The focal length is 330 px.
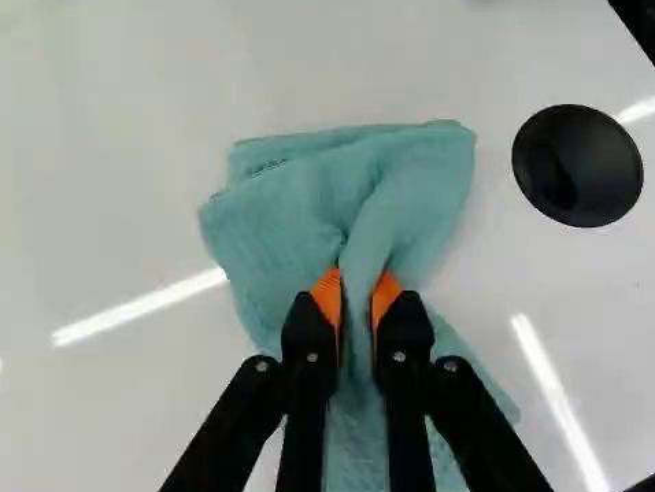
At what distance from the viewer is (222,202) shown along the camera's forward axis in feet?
0.667

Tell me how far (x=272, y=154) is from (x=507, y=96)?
0.171 meters

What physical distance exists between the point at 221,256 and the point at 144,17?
8.01 inches

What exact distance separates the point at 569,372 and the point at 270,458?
0.181 m

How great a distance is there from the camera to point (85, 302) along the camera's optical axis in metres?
0.219

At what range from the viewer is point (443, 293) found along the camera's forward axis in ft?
0.663

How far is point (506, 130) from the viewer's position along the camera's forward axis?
0.706 ft

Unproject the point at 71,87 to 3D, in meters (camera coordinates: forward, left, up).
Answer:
(0.246, 0.187, 0.117)

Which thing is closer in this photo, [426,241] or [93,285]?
[426,241]

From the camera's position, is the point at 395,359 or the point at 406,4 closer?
the point at 395,359

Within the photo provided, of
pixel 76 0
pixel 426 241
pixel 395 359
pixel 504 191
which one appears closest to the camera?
pixel 395 359

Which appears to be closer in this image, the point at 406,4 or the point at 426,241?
the point at 426,241

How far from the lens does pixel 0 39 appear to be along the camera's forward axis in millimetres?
258

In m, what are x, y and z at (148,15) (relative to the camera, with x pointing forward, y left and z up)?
(0.251, 0.138, 0.178)

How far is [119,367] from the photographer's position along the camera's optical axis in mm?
211

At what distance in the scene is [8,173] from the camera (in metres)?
0.238

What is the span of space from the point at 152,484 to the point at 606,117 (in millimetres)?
370

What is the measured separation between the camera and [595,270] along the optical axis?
19.6 centimetres

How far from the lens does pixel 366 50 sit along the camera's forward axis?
233 millimetres

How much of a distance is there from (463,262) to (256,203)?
134mm

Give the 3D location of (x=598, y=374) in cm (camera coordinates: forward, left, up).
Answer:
(18.7, -16.1, -7.7)

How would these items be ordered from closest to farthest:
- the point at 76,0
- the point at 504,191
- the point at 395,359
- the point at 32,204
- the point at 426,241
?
the point at 395,359 < the point at 426,241 < the point at 504,191 < the point at 32,204 < the point at 76,0

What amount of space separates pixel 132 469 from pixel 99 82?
0.842ft
